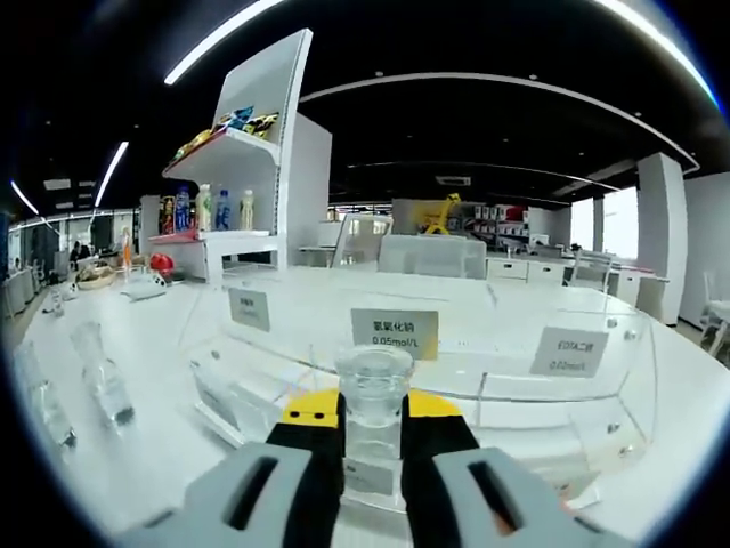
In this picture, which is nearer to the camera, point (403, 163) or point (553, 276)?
point (553, 276)

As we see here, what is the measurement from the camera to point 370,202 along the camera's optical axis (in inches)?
216.15

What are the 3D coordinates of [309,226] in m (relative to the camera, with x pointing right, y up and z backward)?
(-0.890, 0.660, -3.150)

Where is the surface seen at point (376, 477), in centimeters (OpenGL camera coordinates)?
(0.1, -10.4, -9.1)

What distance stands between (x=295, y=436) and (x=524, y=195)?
6392 mm

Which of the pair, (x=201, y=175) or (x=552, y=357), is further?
(x=201, y=175)

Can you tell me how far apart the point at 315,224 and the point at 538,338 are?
3376mm

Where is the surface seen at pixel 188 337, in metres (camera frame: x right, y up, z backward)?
(-0.294, -0.098, -0.287)

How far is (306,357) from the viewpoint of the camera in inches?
5.72

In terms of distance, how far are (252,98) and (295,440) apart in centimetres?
144.1

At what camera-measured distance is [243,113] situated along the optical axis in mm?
702

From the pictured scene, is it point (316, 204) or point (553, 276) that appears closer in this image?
point (553, 276)

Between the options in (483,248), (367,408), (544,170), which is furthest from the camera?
(544,170)

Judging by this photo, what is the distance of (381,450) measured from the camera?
9.7cm

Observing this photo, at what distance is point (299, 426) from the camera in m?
0.069

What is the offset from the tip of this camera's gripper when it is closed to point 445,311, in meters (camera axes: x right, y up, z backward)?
(0.028, 0.035, -0.004)

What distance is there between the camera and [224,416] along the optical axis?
0.129m

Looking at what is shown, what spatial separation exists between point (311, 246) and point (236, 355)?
3.168 metres

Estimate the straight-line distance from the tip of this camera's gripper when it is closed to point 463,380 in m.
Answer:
0.038

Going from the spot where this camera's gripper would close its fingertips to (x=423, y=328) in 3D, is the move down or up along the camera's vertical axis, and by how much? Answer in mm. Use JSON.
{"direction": "up", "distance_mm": 27}

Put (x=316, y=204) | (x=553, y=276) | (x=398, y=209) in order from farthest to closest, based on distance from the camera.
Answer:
(x=398, y=209)
(x=316, y=204)
(x=553, y=276)

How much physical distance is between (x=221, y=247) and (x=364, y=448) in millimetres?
798

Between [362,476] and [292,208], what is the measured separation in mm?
3047

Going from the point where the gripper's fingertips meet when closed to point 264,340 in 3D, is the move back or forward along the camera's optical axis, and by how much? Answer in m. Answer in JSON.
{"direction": "forward", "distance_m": 0.035}

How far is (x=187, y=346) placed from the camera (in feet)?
0.854

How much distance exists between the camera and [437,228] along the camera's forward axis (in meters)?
2.411

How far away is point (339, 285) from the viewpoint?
27.62 inches
